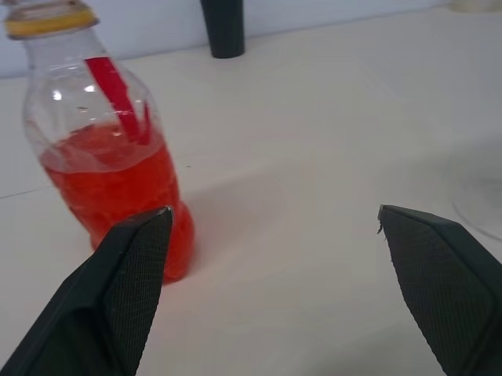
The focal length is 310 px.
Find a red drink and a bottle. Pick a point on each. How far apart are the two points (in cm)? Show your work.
Red drink: at (110, 178), depth ≈ 14.5 cm
Bottle: at (133, 174), depth ≈ 14.9 cm
Difference in the image plane ≈ 0.9 cm
Depth difference = 14.9 - 14.5 = 0.4 cm
Total distance = sqrt(difference in the image plane^2 + depth difference^2) = sqrt(0.9^2 + 0.4^2) = 1.0 cm
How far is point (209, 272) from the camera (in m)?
0.21
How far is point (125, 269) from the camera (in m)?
0.07
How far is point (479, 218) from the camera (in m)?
0.23
